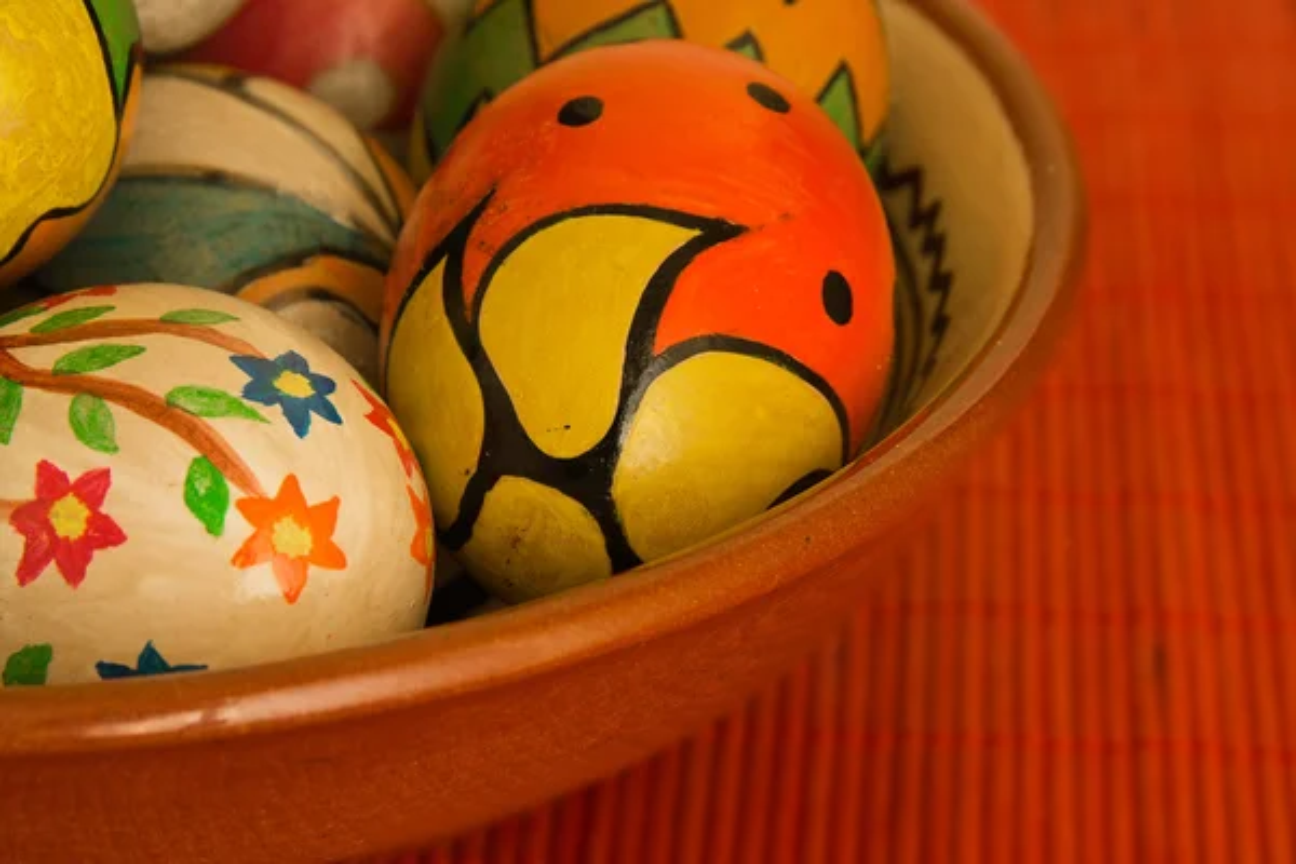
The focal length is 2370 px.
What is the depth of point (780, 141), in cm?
22.3
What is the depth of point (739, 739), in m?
0.246
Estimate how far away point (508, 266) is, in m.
0.216
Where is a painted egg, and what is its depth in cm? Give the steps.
Location: (633, 314)
Edge pixels: (469, 569), (789, 85)
Span in pixels = √((789 − 469)² + (569 − 85)²) = 580 px
Physical span ≈ 5.3 cm
Distance from the camera = focal length × physical span ÷ span in pixels = 2370 × 5.3 ÷ 580 = 21.7 cm
